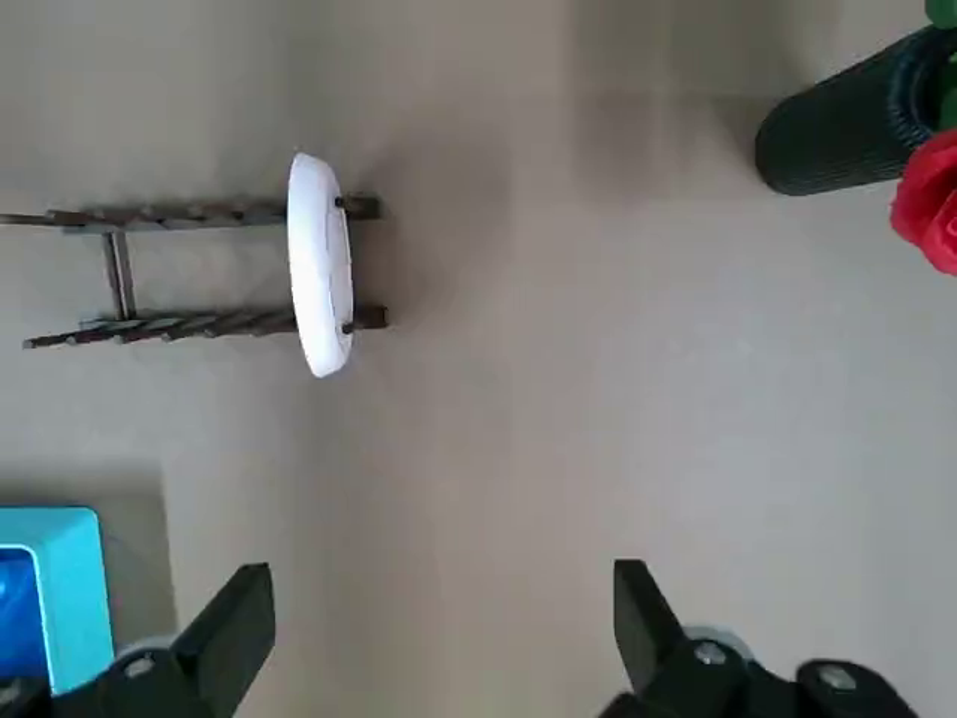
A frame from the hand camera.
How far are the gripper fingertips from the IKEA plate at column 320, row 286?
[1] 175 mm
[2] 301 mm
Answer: 2
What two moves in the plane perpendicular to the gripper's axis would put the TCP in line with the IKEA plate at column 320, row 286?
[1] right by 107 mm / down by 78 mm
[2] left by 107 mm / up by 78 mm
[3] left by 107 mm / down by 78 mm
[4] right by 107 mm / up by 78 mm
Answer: 2
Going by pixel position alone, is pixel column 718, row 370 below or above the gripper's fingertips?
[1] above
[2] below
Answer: 1
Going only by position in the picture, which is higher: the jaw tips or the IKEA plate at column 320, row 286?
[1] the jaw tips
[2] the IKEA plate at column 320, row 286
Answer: 2
